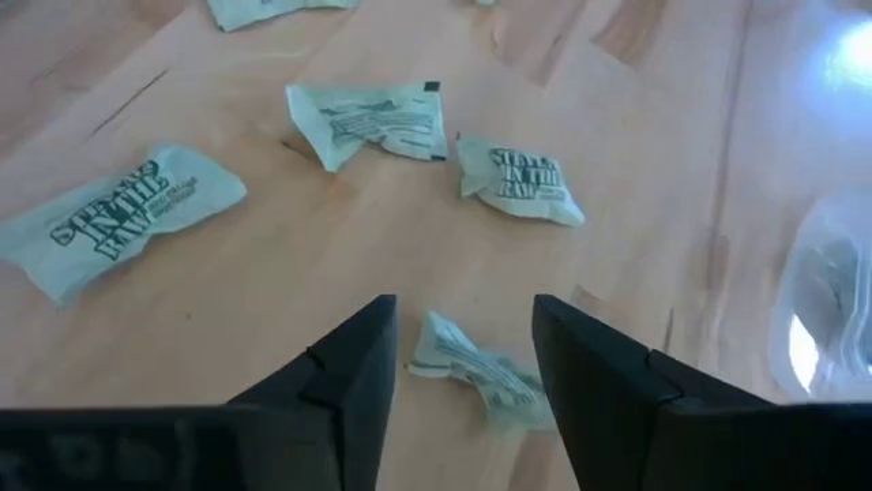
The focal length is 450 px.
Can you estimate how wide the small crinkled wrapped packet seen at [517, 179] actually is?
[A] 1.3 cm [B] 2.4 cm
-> [B] 2.4 cm
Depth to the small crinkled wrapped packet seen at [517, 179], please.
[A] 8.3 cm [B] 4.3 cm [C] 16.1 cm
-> [C] 16.1 cm
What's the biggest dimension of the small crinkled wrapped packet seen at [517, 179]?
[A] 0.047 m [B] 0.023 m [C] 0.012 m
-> [A] 0.047 m
